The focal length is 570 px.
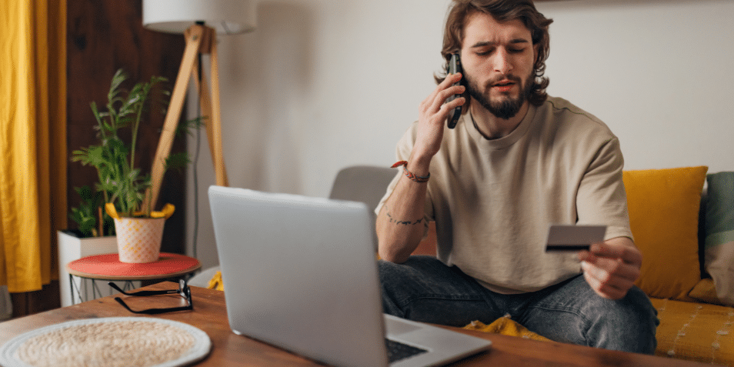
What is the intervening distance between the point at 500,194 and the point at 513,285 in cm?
22

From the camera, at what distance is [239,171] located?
2889 mm

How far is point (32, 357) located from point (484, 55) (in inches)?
44.8

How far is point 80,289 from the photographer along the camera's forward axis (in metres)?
2.02

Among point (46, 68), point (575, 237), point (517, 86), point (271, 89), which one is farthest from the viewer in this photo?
point (271, 89)

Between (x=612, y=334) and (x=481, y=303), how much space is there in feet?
1.17

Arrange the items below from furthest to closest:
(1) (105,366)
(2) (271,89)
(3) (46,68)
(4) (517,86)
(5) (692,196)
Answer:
(2) (271,89) > (3) (46,68) > (5) (692,196) > (4) (517,86) > (1) (105,366)

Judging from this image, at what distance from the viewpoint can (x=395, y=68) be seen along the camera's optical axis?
244 cm

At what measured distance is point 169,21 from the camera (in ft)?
7.51

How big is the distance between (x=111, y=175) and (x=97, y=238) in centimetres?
24

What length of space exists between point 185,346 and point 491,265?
0.82m

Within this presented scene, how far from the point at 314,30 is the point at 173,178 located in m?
1.06

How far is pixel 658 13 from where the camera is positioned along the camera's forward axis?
196 centimetres

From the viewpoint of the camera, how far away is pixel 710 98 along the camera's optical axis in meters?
1.90

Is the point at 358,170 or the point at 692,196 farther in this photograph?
the point at 358,170

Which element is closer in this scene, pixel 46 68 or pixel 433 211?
pixel 433 211

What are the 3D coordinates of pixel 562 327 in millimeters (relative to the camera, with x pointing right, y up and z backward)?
(412, -304, -1204)

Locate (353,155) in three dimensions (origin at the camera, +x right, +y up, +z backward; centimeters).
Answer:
(-6, 13, -256)

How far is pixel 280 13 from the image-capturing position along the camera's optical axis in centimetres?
271

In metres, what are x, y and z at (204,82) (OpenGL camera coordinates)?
(-0.74, 0.46, -2.59)

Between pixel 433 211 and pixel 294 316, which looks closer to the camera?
pixel 294 316

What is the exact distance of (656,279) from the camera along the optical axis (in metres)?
1.71

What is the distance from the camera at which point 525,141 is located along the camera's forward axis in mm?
1407
